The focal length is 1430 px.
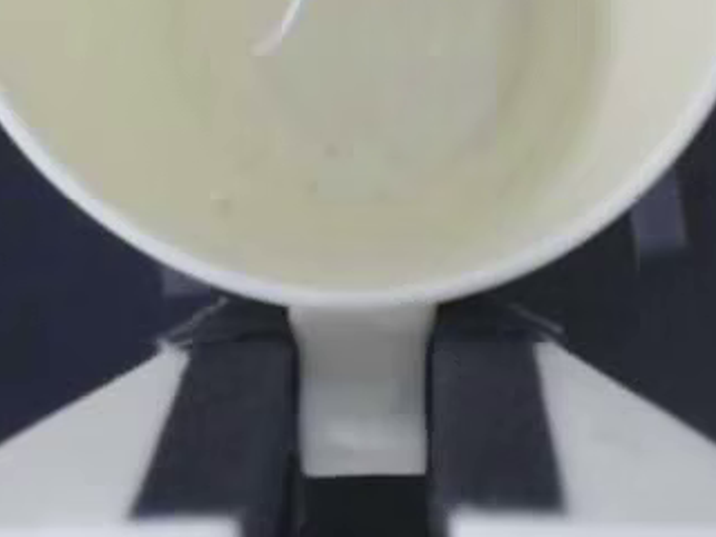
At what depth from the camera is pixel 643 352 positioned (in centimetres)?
26.9

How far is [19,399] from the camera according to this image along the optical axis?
26.4 cm

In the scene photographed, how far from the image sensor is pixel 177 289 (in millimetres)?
267

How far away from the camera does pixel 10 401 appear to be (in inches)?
10.39

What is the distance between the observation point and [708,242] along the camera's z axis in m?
0.271

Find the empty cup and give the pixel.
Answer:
(343, 19)

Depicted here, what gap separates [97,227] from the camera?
267 millimetres

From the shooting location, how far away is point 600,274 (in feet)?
0.885

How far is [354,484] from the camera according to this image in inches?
10.39
